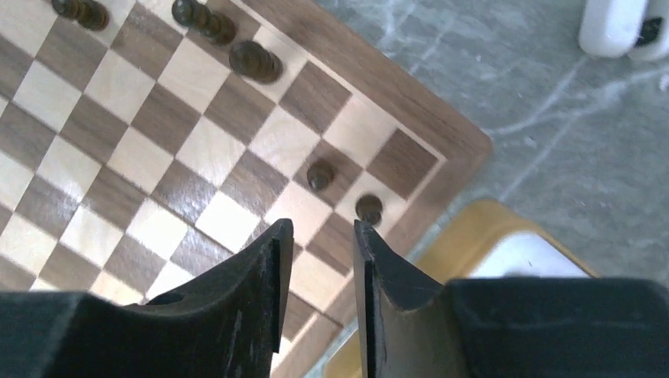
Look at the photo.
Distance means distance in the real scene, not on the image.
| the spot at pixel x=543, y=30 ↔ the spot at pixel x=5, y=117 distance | 31.7 cm |
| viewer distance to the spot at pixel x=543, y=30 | 22.2 cm |
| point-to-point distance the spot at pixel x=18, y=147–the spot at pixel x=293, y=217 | 16.5 cm |
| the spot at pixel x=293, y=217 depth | 22.6 cm |
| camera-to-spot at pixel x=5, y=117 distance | 21.7 cm |
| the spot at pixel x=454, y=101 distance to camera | 23.3 cm |
